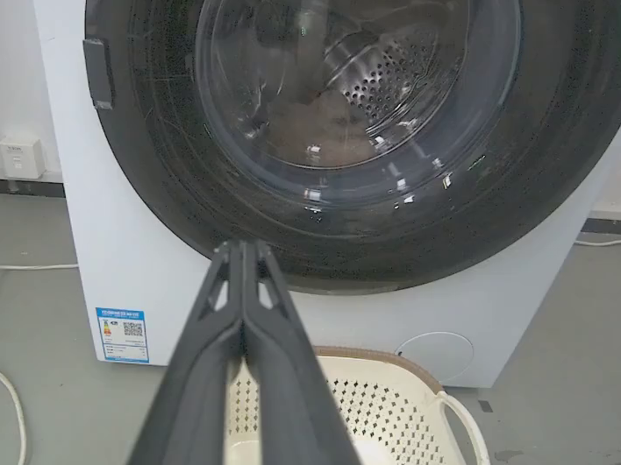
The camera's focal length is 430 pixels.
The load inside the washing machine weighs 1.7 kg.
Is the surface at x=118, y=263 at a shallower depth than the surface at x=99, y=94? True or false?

False.

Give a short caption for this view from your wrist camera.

A gripper reaches out above a cream laundry basket in front of a white front-loading washing machine.

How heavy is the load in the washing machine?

1.7 kg

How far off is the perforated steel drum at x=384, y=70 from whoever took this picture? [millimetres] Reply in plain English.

Its depth is about 461 millimeters.

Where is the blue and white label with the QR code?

On the washing machine's lower left front

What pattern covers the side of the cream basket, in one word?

Holes

